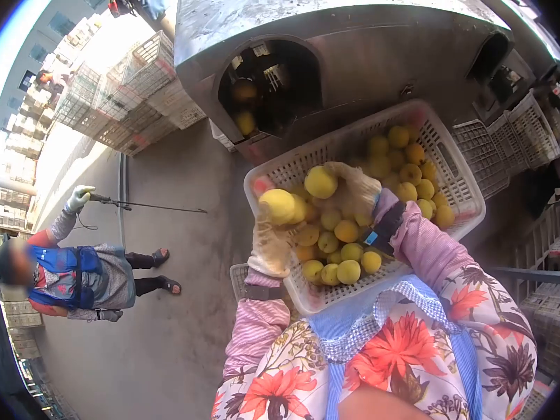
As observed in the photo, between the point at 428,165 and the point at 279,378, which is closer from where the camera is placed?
the point at 279,378

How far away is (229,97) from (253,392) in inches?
19.15

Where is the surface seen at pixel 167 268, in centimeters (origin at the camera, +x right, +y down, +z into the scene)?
(-98.0, 51.1, 164.3)

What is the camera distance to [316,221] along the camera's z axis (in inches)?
23.51

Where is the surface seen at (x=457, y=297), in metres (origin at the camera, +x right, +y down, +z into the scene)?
(0.225, 0.110, 0.186)

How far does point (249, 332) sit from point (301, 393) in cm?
16.5

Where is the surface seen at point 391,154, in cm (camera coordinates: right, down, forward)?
(29.6, -14.8, 50.1)

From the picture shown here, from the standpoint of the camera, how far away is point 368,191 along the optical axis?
1.159 ft

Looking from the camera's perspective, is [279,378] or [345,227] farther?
[345,227]

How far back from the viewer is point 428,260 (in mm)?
285

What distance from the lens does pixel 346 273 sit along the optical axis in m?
0.49

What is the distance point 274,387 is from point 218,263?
142.5 cm

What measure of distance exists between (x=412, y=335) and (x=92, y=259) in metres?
1.29

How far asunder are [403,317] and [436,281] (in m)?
0.13

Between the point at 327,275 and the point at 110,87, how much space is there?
86.73 inches

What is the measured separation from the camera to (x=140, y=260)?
126.3 centimetres

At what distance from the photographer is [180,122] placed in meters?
1.67

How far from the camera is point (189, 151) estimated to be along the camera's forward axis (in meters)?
1.79

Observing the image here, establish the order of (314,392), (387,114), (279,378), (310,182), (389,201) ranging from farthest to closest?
(387,114)
(310,182)
(389,201)
(279,378)
(314,392)

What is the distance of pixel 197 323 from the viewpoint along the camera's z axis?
1489mm

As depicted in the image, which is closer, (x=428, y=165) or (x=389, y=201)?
(x=389, y=201)

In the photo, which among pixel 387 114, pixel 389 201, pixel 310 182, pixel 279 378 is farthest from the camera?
pixel 387 114

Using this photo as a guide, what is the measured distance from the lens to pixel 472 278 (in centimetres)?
19.0
